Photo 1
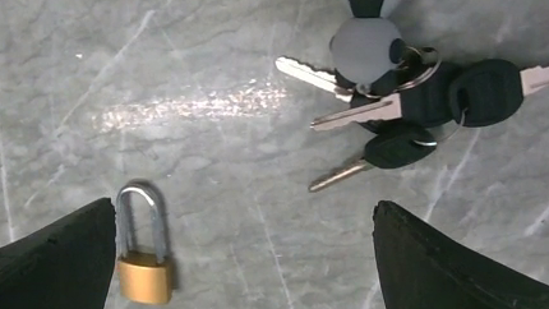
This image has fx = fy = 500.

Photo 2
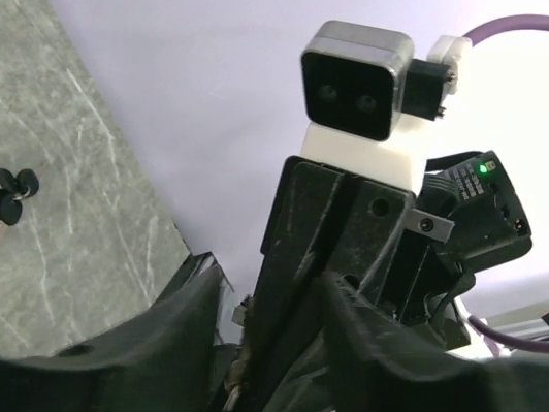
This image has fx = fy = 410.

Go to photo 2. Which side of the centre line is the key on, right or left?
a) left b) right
a

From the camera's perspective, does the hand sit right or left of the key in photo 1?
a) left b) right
a

